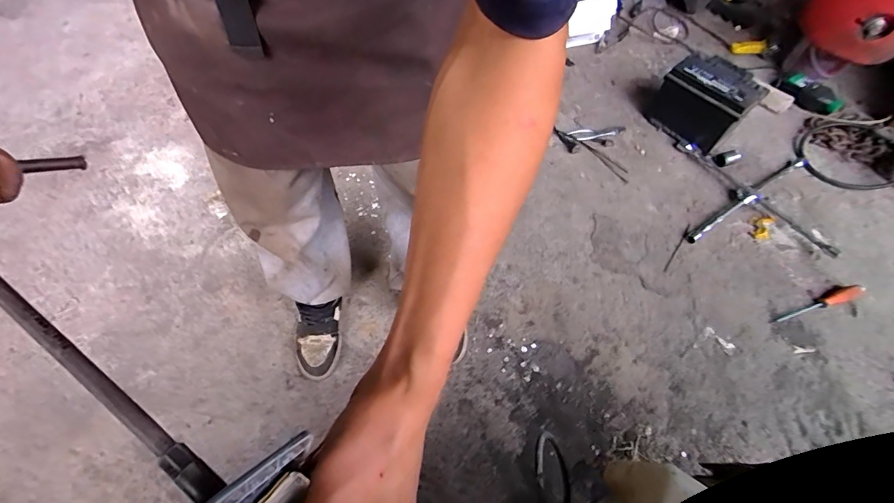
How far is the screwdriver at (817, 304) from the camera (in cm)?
95.0
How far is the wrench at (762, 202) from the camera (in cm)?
113.0
